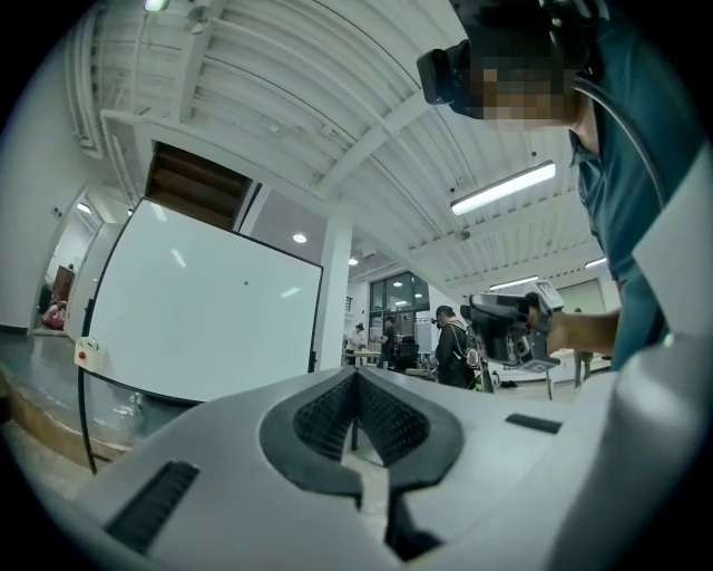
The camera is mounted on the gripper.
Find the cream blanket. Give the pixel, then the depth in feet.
I can't find the cream blanket in this picture.
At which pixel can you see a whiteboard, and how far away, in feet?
201,308, 2.0 feet
